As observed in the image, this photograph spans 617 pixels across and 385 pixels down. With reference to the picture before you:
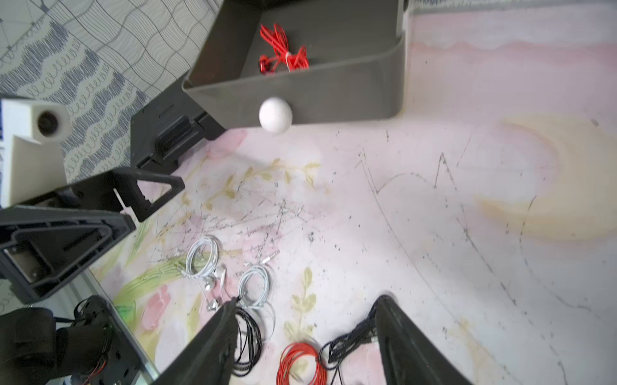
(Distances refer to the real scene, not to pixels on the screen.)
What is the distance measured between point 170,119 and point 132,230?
1.206 ft

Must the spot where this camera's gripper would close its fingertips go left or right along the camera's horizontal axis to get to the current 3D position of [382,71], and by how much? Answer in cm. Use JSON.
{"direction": "right", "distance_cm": 4.9}

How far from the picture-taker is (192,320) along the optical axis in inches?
13.30

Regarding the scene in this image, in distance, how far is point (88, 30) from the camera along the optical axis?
467 millimetres

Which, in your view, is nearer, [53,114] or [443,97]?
[53,114]

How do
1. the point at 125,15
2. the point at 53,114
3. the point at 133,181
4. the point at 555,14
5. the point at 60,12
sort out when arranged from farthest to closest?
1. the point at 125,15
2. the point at 60,12
3. the point at 555,14
4. the point at 133,181
5. the point at 53,114

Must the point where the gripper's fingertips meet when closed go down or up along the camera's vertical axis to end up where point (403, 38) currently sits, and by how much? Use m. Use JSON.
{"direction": "up", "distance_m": 0.136}

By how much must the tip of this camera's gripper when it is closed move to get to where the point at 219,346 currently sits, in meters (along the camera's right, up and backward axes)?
(-0.031, -0.002, 0.019)

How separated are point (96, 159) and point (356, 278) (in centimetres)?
66.2

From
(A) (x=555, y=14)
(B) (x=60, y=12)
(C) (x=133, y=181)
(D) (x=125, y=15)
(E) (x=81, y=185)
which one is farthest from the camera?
(D) (x=125, y=15)

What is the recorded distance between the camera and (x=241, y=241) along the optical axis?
0.36 meters

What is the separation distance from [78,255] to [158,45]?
608 mm

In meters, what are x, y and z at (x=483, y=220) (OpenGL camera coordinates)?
(0.206, -0.036, -0.250)

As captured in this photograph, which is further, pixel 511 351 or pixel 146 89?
pixel 146 89

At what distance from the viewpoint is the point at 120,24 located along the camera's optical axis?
507 millimetres

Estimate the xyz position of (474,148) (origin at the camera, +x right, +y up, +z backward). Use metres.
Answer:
(0.223, 0.049, -0.283)

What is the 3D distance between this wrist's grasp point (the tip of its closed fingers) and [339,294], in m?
0.20

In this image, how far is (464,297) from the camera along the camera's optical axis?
0.758ft

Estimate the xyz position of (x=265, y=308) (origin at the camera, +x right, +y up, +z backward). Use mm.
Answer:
(-56, -158, -304)

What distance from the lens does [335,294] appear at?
0.912 feet

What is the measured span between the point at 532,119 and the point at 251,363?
459 millimetres

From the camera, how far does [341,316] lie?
10.48 inches

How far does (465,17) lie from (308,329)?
0.52 m

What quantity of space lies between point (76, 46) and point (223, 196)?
0.45 metres

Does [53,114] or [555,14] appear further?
[555,14]

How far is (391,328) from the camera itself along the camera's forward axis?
81mm

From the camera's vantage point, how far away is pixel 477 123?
0.964ft
